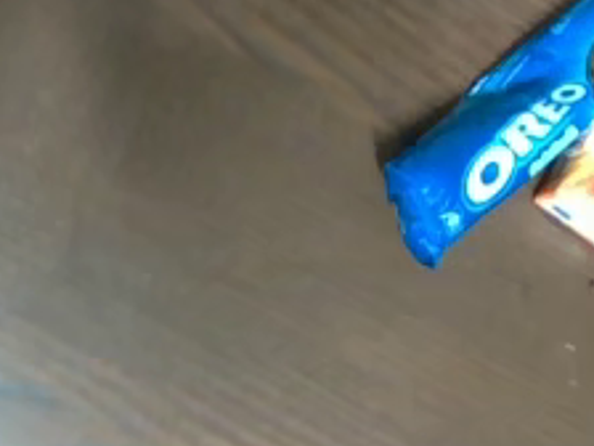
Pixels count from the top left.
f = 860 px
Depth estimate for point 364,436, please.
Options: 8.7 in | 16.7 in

16.7 in

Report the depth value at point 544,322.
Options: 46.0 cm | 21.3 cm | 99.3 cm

46.0 cm

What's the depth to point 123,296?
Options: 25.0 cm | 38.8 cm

38.8 cm

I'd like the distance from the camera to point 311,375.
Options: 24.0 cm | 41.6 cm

41.6 cm

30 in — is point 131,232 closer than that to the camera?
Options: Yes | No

Yes

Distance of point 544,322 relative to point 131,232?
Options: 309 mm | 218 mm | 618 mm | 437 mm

218 mm

